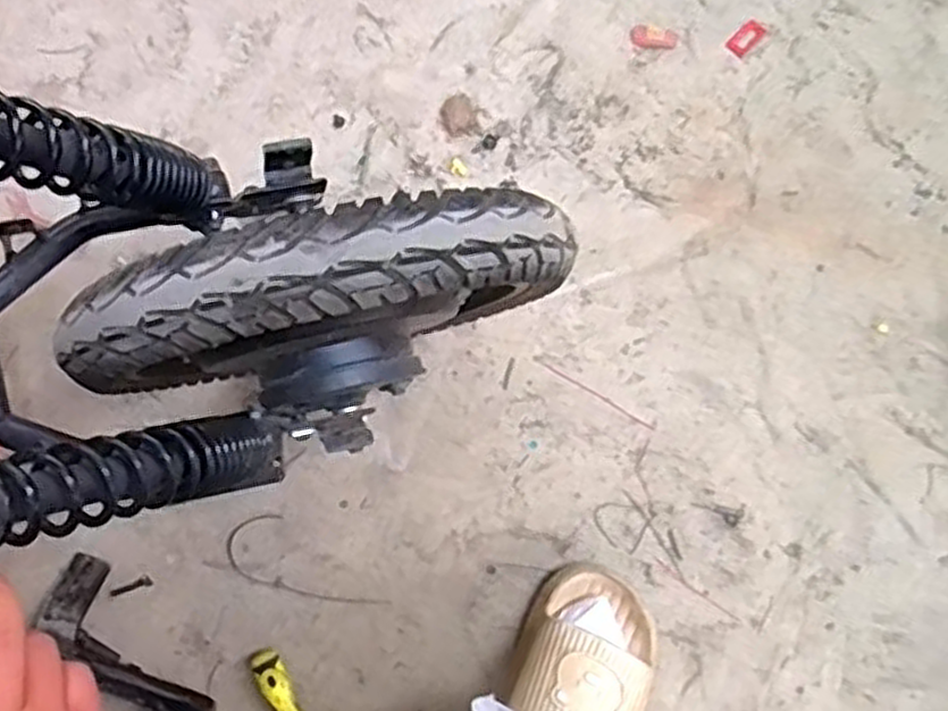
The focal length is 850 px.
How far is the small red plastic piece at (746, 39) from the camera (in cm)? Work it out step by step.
Edges: (761, 23), (731, 53)
Real size ≈ 4.8 cm
Size in the image = √((761 − 731)² + (53 − 23)²) = 42 px
Depth = focal length × real size ÷ size in the image = 850 × 4.8 ÷ 42 = 97.1 cm
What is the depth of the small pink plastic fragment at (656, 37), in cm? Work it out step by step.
Edges: (629, 35), (678, 42)
Real size ≈ 5.5 cm
Size in the image = √((678 − 629)² + (42 − 35)²) = 49 px
Depth = focal length × real size ÷ size in the image = 850 × 5.5 ÷ 49 = 95.4 cm
